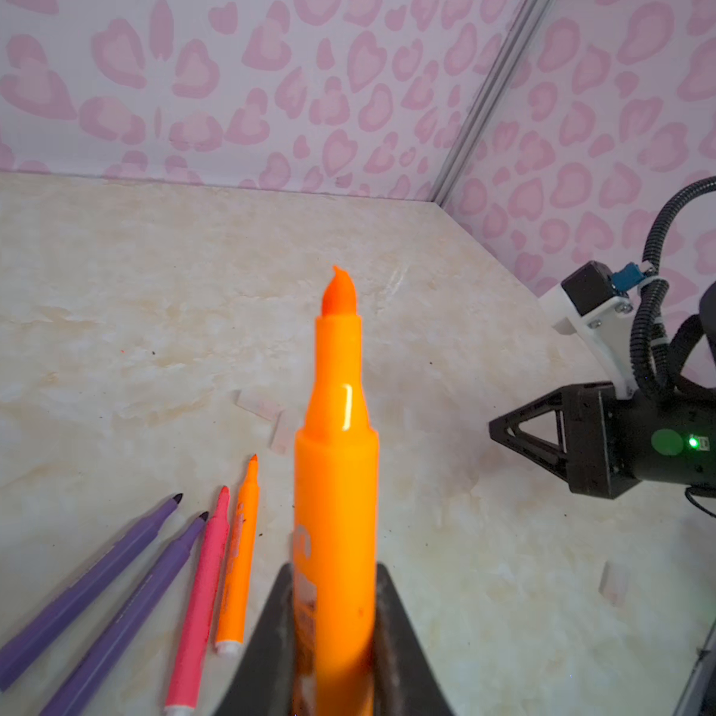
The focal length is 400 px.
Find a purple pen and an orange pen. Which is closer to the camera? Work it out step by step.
Purple pen: pixel (33, 639), depth ≈ 20.0 cm
Orange pen: pixel (343, 635), depth ≈ 6.4 cm
Depths: 6.4 < 20.0
Closer to the camera: orange pen
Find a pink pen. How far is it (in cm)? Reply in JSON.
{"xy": [200, 613], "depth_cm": 23.1}
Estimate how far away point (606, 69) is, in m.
0.644
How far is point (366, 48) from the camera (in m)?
0.610
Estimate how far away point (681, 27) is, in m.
0.569
